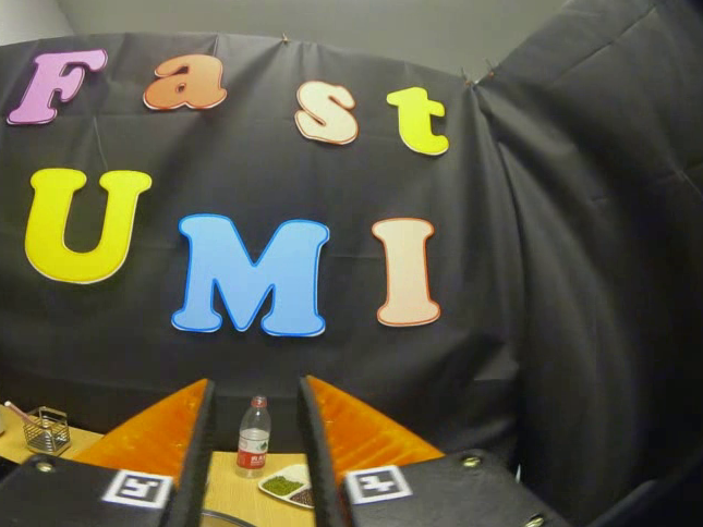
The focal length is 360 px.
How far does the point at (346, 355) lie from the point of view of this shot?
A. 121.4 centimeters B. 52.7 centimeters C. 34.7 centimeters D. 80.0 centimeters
D
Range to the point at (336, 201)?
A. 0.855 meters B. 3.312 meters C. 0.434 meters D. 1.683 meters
A
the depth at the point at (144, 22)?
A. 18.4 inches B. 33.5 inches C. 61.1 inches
C
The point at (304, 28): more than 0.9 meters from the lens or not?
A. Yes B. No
A
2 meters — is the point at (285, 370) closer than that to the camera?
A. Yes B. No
A
